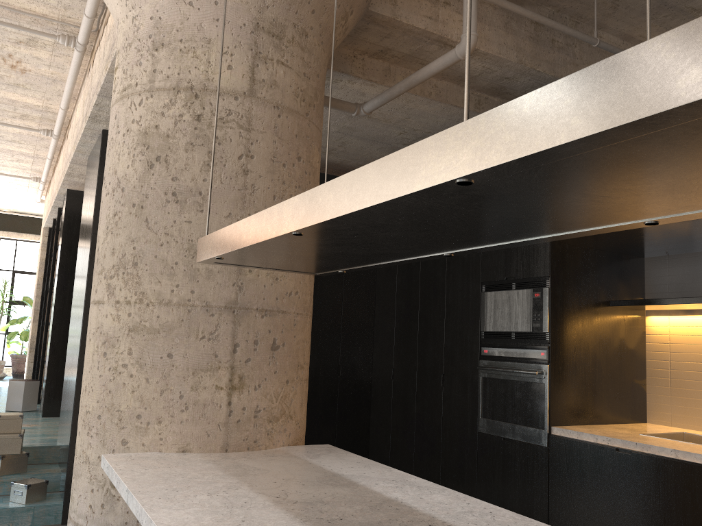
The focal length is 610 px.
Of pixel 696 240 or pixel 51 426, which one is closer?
pixel 696 240

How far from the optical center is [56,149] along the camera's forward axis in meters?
7.66

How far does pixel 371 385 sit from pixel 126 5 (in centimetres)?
403

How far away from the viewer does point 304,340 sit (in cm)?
292

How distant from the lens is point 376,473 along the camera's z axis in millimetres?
2268

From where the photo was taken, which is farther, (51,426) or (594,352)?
(51,426)

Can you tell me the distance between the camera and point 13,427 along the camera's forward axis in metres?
4.72

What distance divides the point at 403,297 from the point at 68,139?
394 centimetres

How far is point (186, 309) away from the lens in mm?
2548

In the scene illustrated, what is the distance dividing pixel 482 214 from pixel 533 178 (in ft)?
0.90

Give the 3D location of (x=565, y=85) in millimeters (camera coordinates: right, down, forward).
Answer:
(280, -232, 796)

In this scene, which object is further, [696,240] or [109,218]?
[696,240]

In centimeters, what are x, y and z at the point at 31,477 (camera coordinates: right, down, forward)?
(-247, 165, 469)

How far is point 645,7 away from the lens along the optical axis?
13.6ft

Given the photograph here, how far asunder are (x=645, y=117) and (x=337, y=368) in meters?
5.17

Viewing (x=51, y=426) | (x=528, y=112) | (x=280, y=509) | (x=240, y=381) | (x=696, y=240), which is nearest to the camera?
(x=528, y=112)

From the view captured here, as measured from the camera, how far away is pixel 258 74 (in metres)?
2.75

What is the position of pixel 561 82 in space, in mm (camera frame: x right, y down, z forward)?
(278, -238, 801)

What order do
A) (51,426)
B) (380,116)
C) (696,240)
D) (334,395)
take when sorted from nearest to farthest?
(696,240) < (380,116) < (334,395) < (51,426)

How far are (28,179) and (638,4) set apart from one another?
864 cm

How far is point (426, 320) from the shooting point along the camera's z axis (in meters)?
5.20

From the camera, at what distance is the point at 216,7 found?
2.72 meters

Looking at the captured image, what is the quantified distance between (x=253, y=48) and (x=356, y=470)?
1.88 metres
